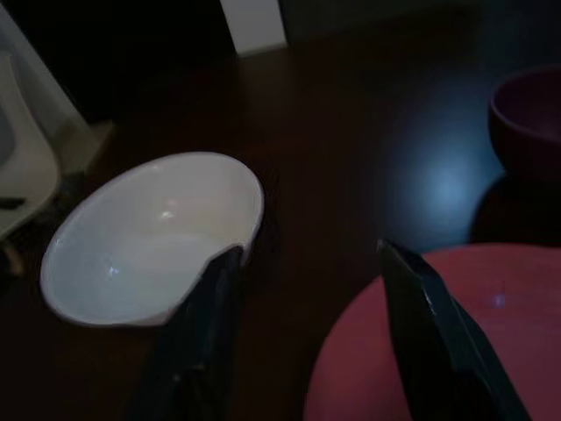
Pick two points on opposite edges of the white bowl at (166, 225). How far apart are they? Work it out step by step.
Physical size ≈ 14.8 cm
Edge pixels: (59, 314), (242, 164)
Size in the image = √((242 − 59)² + (314 − 164)²) = 237 px
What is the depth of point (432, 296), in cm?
7.5
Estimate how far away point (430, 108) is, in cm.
34.0
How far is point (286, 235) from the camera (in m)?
0.262
